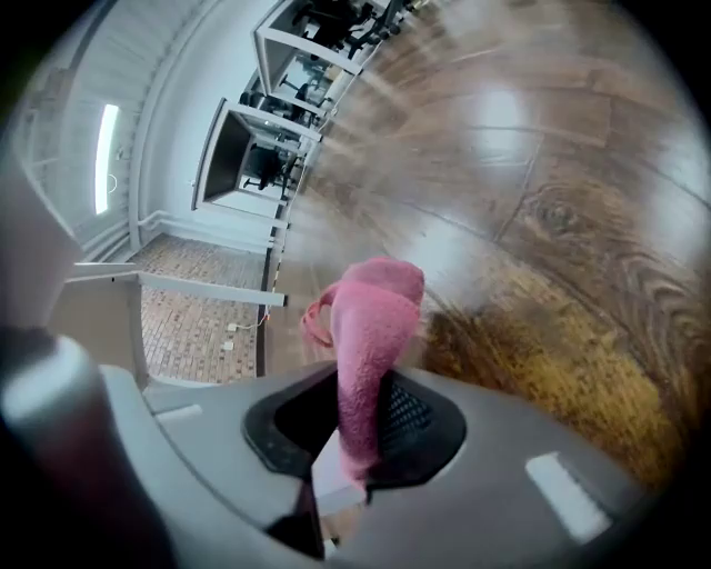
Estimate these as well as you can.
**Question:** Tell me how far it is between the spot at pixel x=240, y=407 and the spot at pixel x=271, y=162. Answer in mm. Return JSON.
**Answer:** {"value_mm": 2776}

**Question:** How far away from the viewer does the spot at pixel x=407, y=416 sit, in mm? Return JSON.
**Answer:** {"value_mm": 64}

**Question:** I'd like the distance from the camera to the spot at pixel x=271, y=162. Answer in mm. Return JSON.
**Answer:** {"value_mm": 1903}

